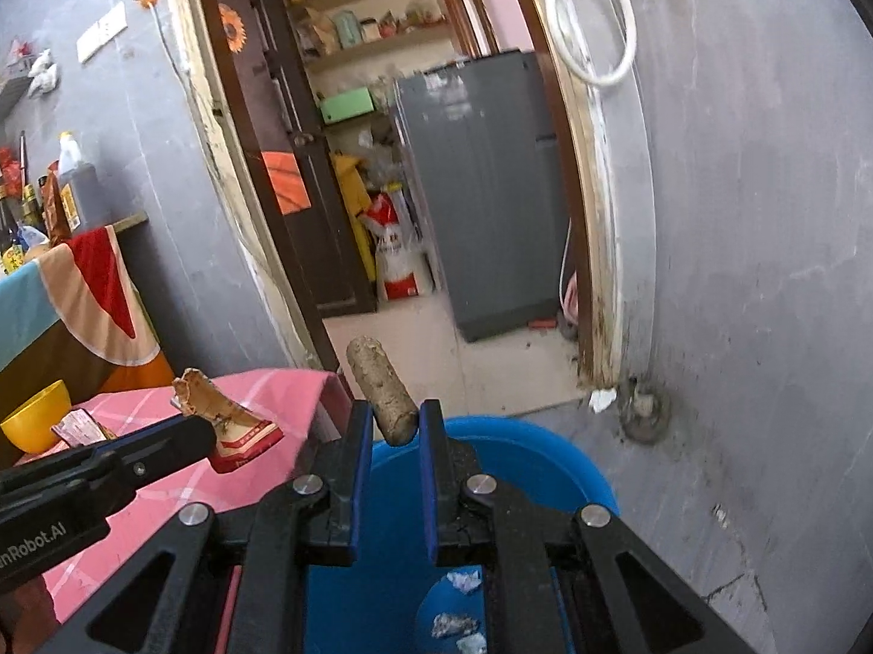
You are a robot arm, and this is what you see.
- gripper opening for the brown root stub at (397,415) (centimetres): 1.3
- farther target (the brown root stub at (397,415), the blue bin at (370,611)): blue bin
